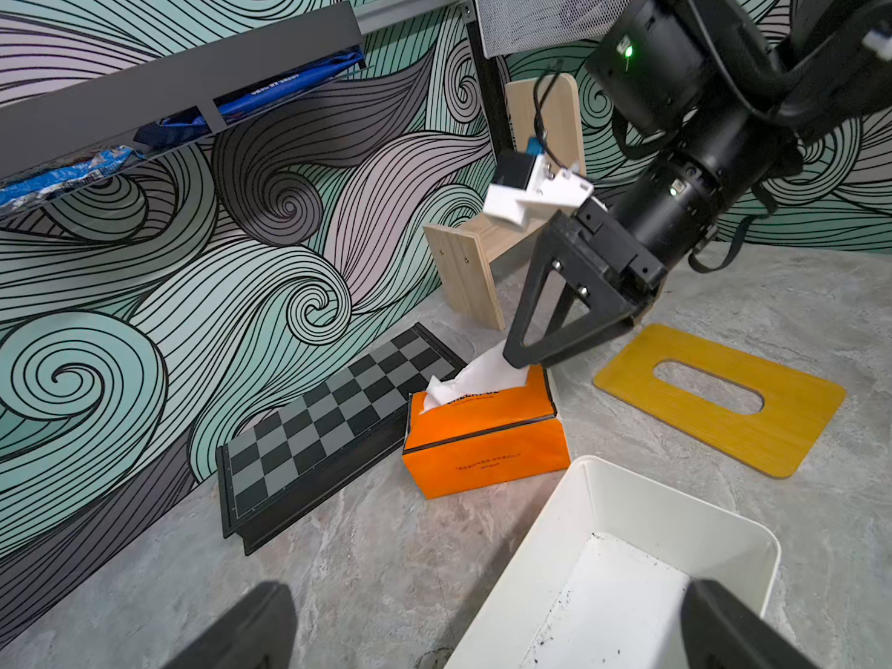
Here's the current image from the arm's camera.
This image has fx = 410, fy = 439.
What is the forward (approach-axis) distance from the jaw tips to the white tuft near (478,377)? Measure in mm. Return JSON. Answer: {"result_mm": 309}
